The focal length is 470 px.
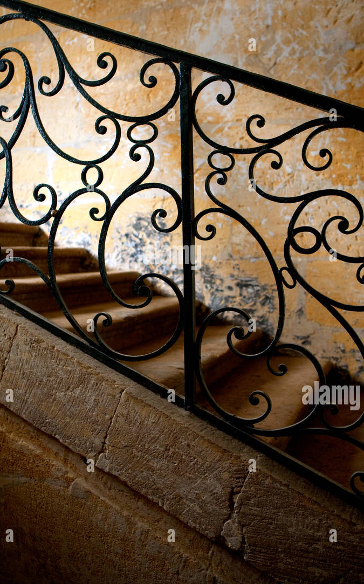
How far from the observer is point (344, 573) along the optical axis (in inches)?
51.4

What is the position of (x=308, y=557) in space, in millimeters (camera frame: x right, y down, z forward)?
(350, 735, 1329)

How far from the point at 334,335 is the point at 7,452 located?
1840 millimetres

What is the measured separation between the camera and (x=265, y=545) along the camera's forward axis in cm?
137

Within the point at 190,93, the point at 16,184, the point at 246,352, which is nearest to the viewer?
the point at 190,93

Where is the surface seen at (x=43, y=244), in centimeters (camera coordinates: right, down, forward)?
(-98, -34, 329)

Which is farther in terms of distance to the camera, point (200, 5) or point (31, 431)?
point (200, 5)

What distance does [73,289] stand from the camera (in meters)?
2.40

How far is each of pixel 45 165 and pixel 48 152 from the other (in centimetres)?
9

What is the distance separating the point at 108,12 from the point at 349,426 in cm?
304

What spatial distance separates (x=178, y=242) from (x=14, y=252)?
1013 millimetres

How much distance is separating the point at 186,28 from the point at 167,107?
1.88 m

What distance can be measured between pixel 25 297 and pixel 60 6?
7.90ft

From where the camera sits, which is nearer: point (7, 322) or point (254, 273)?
point (7, 322)

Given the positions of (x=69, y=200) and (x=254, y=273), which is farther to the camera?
(x=254, y=273)

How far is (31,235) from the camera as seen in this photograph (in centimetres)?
318

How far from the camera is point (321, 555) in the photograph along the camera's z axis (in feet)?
4.33

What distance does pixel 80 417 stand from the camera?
1504 mm

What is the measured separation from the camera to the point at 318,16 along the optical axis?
2.60m

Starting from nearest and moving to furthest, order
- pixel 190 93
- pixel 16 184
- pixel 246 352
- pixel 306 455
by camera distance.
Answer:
pixel 190 93
pixel 306 455
pixel 246 352
pixel 16 184

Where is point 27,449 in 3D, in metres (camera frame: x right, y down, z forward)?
(-0.53, 0.54, 1.60)

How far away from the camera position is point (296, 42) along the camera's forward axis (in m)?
2.66

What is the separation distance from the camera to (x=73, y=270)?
305 centimetres
